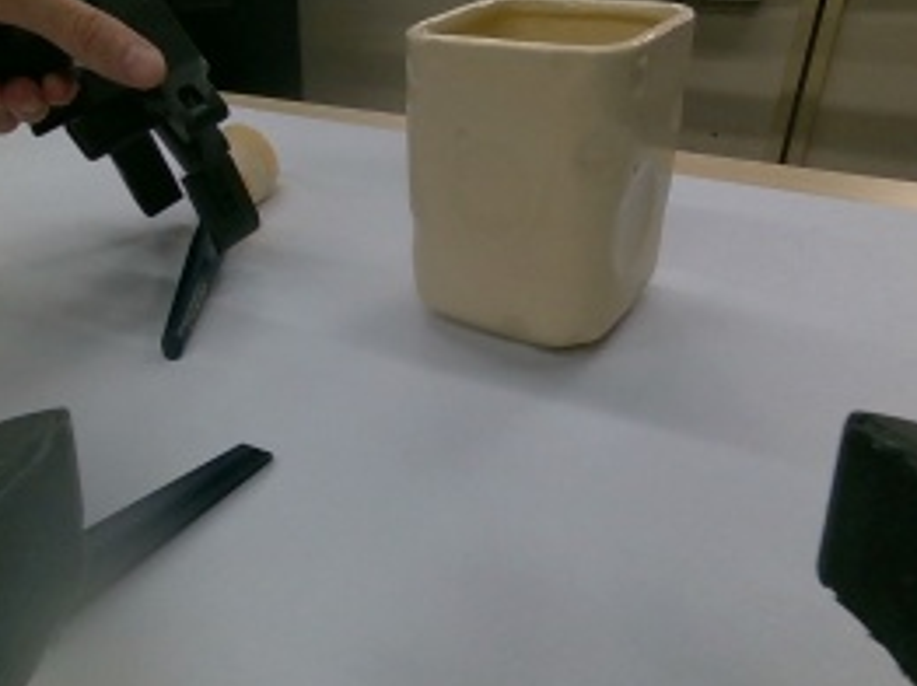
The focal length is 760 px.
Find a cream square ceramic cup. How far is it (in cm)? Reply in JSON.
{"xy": [544, 75], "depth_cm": 22.7}
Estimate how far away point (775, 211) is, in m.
0.378
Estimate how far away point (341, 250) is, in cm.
36.9
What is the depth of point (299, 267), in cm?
35.8
